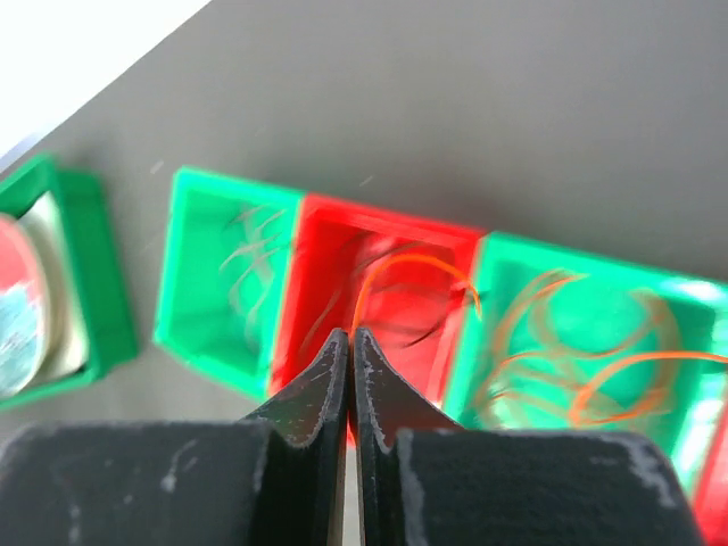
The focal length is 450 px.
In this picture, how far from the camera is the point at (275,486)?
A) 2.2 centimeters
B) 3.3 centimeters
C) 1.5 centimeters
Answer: B
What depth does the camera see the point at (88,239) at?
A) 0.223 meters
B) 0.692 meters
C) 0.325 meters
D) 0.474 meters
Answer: D
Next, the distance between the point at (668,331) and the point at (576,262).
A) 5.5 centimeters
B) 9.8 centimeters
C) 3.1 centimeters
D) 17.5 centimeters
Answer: B
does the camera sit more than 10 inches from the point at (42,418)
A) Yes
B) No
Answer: A
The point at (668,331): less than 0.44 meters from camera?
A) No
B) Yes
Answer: B
